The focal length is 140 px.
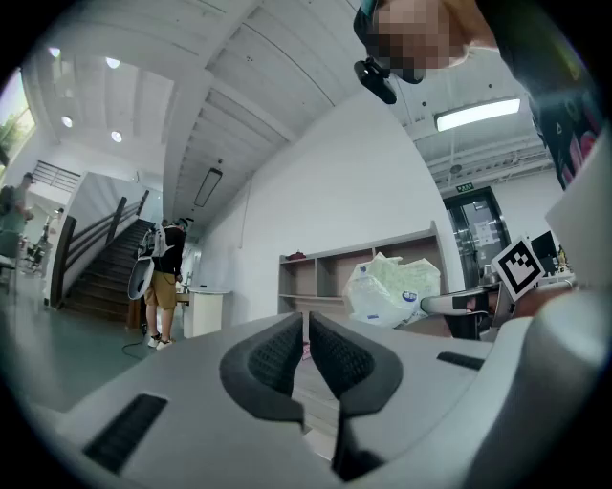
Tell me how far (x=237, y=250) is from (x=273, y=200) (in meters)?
0.924

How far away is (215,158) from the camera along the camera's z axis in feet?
6.214

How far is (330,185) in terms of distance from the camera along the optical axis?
1.044 metres

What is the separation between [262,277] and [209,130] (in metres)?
2.061

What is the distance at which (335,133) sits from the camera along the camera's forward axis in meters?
1.162

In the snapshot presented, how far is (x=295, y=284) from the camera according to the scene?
1037 mm

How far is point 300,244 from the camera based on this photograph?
43.53 inches

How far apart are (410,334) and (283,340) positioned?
0.074 m

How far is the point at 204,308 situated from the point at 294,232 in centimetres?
124.8

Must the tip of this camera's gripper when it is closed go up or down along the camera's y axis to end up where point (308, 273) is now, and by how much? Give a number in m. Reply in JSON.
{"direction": "down", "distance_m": 0.158}

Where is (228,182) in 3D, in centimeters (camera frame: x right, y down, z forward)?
(-148.5, -116.0, 246.2)

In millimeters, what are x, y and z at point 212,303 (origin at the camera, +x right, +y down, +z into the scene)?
(-1008, 657, 1348)

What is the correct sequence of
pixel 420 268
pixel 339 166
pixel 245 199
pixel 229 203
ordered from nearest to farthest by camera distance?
pixel 420 268, pixel 339 166, pixel 245 199, pixel 229 203

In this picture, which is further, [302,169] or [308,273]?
[302,169]

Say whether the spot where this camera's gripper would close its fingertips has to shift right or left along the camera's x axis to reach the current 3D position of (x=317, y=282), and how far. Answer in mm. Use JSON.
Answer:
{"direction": "right", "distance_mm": 60}

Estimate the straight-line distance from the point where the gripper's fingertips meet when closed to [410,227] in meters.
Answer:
0.731

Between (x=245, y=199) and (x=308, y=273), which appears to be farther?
(x=245, y=199)

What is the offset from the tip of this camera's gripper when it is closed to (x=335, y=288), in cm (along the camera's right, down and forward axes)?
(16.6, 21.6, 70.5)

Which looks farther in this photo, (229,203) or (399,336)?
(229,203)

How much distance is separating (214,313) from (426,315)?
1780 mm

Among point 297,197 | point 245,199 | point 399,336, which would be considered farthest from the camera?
point 245,199

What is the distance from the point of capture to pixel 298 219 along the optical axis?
1194 millimetres

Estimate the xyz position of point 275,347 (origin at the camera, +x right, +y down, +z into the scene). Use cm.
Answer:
(-1.7, 6.0, 7.2)

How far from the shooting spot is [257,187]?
199.6cm

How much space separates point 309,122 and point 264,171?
3.101 feet

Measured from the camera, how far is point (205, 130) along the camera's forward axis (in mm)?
1416

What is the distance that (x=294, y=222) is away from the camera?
1.228m
